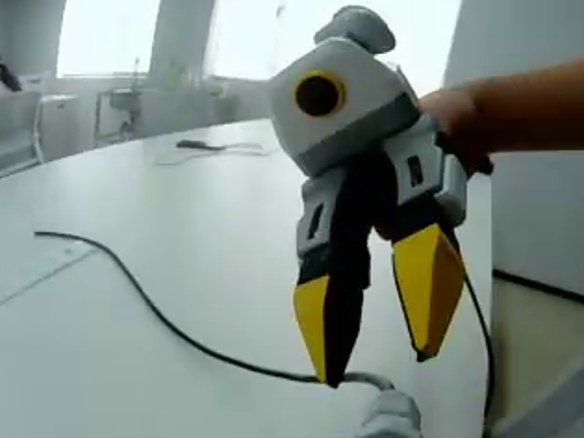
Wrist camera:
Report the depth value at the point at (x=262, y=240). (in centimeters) 65.9 centimetres
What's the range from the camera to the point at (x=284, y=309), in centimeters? 47.8 centimetres
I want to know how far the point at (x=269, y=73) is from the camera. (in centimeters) 279.4 centimetres
